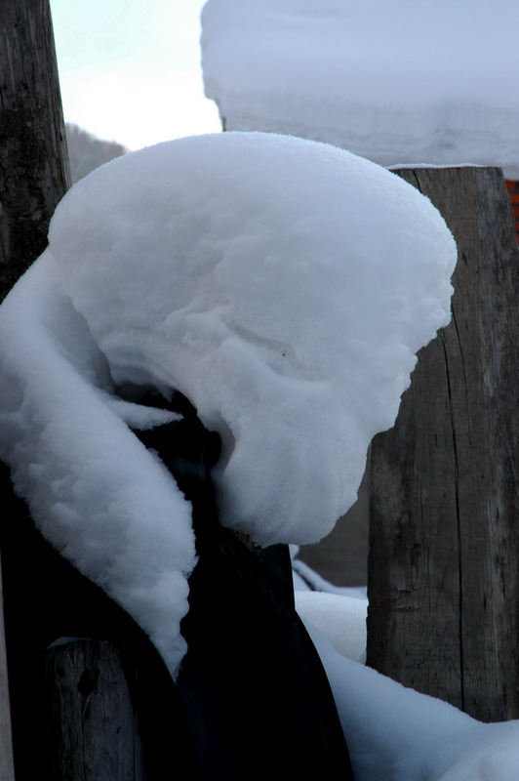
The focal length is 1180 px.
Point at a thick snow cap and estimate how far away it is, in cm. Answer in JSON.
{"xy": [260, 306], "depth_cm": 149.1}
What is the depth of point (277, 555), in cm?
172.6
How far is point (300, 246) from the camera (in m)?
1.48
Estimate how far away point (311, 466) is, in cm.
146.6
